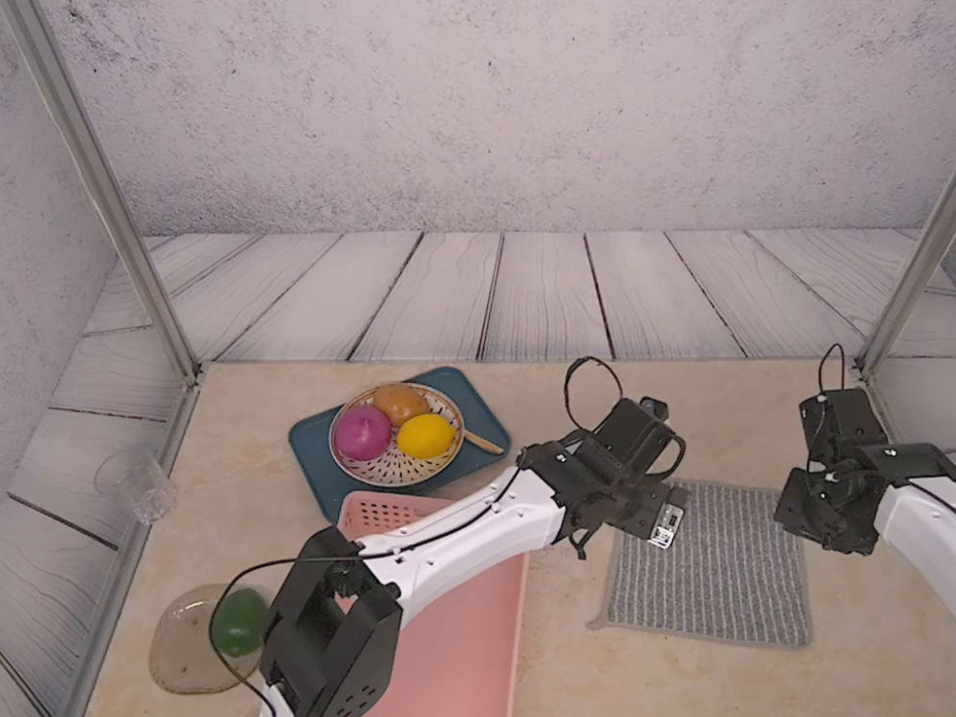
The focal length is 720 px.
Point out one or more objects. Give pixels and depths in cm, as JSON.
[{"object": "purple toy fruit", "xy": [361, 432], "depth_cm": 105.7}, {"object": "yellow toy lemon", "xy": [429, 435], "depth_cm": 108.0}, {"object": "patterned ceramic plate", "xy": [395, 469], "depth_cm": 108.3}, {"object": "brown toy fruit", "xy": [401, 403], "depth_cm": 111.0}, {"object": "teal rectangular tray", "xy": [476, 416], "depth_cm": 115.4}, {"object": "clear plastic cup", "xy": [136, 476], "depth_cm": 104.8}]
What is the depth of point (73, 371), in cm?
93.7
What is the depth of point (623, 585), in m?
0.96
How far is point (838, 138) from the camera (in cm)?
97.2
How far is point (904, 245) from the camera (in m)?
1.10
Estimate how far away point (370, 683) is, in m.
0.53
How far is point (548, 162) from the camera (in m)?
1.00
